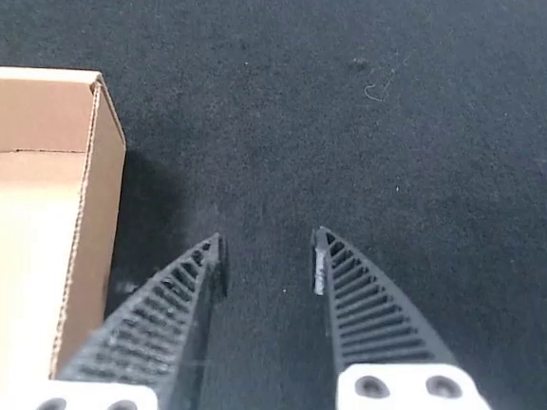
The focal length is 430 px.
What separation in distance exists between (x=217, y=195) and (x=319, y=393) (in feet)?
0.32

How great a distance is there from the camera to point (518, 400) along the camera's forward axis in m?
0.18

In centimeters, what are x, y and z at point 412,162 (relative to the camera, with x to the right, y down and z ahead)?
(7.3, -2.2, 22.5)

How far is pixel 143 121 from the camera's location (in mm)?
221

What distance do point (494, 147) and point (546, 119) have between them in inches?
1.65

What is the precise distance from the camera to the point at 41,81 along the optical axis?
16.7cm

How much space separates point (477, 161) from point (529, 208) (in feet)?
0.11

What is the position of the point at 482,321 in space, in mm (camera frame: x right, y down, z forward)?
(91, 51, 191)

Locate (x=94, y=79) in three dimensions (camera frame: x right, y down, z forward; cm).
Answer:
(-7.1, -5.0, 17.0)

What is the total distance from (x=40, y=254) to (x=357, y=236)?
0.14 metres

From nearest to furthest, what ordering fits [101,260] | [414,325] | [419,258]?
[414,325] → [101,260] → [419,258]

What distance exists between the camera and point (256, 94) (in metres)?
0.24

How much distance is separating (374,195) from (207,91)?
10.6 centimetres

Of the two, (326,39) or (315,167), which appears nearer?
(315,167)

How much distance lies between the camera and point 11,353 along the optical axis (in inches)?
6.62

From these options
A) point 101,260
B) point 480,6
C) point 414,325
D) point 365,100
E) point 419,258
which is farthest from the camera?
point 480,6

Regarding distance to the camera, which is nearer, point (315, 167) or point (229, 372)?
point (229, 372)

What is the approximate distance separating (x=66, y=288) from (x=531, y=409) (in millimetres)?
183

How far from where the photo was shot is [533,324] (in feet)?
0.63

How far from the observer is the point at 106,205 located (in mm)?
177

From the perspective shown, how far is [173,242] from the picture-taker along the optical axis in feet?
0.64

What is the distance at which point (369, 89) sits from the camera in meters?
0.24
